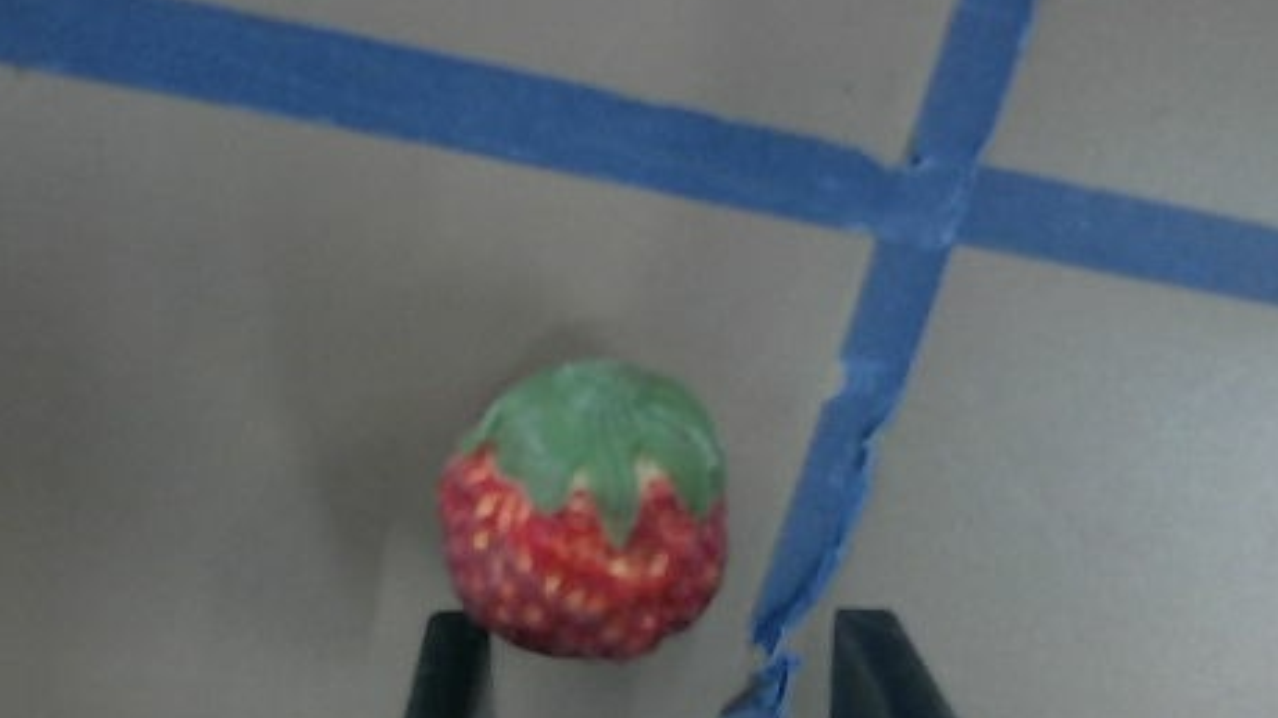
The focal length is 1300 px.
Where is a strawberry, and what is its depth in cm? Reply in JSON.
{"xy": [586, 489], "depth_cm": 13.0}
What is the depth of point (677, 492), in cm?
13.3
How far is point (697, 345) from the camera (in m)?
0.15
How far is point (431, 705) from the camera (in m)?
0.13
